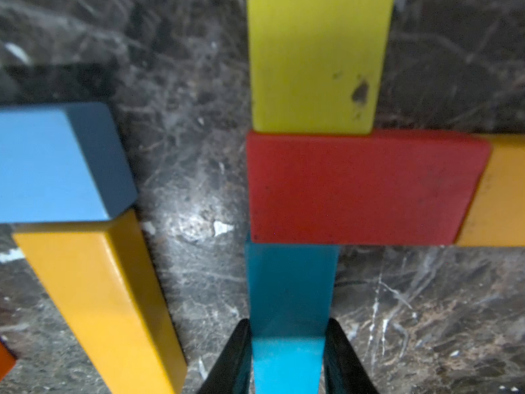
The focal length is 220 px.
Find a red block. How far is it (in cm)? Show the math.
Position in the image: (383, 188)
Endpoints: (249, 186), (475, 188)
Size in pixels = √((475 - 249)² + (188 - 186)²) = 226 px
True size ≈ 6.1 cm
Depth = focal length · true size / size in pixels = 220 · 6.1 / 226 = 5.9 cm
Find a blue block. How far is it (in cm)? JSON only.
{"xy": [48, 162], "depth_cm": 5.7}
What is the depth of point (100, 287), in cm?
7.5
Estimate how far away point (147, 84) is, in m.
0.063
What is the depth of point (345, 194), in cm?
6.0
